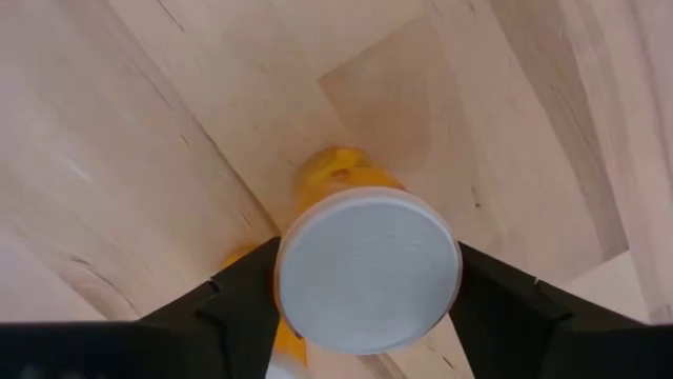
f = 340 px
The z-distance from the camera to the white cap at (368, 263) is 8.0 centimeters.
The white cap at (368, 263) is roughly 4.4 centimeters across.
